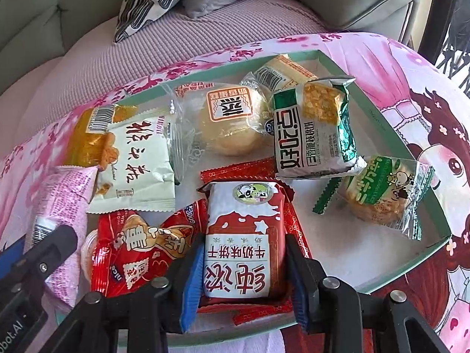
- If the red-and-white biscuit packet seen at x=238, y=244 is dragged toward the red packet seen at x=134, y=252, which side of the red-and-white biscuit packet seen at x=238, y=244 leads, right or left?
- left
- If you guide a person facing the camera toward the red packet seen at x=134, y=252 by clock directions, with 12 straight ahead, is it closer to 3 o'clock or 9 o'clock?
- 3 o'clock
